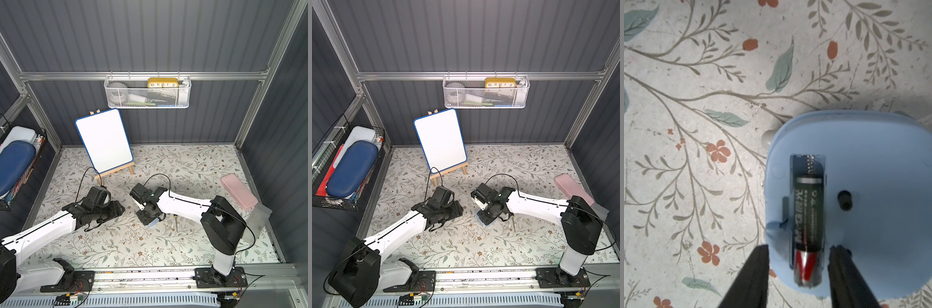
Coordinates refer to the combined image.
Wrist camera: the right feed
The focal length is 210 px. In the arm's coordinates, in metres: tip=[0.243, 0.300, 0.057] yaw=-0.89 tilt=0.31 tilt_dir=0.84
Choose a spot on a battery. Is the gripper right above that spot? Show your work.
Battery: pixel (808, 213)
Where the gripper would land: (802, 253)
Offset right in the picture ≈ 0.002 m
Offset up in the picture ≈ 0.017 m
Picture right, in the arm's axes = (cos(yaw), sin(yaw)) = (cos(-0.89), sin(-0.89)) = (0.629, -0.777)
Picture up, in the arm's axes = (-sin(yaw), cos(yaw)) = (0.777, 0.629)
Move = offset right × picture right + offset up × picture up = 0.002 × (0.629, -0.777) + 0.017 × (0.777, 0.629) = (0.014, 0.009) m
Target = tip + move = (0.243, 0.300) + (0.014, 0.009) = (0.257, 0.309) m
Distance to move = √(0.014² + 0.009²) = 0.017 m
Lined up (within 0.02 m)? 0.017 < 0.02, so yes
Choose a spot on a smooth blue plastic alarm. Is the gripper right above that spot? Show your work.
Smooth blue plastic alarm: pixel (883, 213)
Where the gripper would land: (802, 253)
Offset right in the picture ≈ 0.038 m
Offset up in the picture ≈ 0.017 m
Picture right, in the arm's axes = (cos(yaw), sin(yaw)) = (cos(-0.89), sin(-0.89)) = (0.629, -0.777)
Picture up, in the arm's axes = (-sin(yaw), cos(yaw)) = (0.777, 0.629)
Move = offset right × picture right + offset up × picture up = 0.038 × (0.629, -0.777) + 0.017 × (0.777, 0.629) = (0.037, -0.019) m
Target = tip + move = (0.243, 0.300) + (0.037, -0.019) = (0.280, 0.281) m
Distance to move = √(0.037² + (-0.019)²) = 0.042 m
Lined up (within 0.02 m)? 0.042 ≥ 0.02, so no
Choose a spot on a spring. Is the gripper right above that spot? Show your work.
Spring: pixel (810, 163)
Where the gripper would land: (802, 253)
Offset right in the picture ≈ 0.004 m
Offset up in the picture ≈ 0.038 m
Picture right, in the arm's axes = (cos(yaw), sin(yaw)) = (cos(-0.89), sin(-0.89)) = (0.629, -0.777)
Picture up, in the arm's axes = (-sin(yaw), cos(yaw)) = (0.777, 0.629)
Move = offset right × picture right + offset up × picture up = 0.004 × (0.629, -0.777) + 0.038 × (0.777, 0.629) = (0.032, 0.021) m
Target = tip + move = (0.243, 0.300) + (0.032, 0.021) = (0.275, 0.321) m
Distance to move = √(0.032² + 0.021²) = 0.038 m
Lined up (within 0.02 m)? 0.038 ≥ 0.02, so no
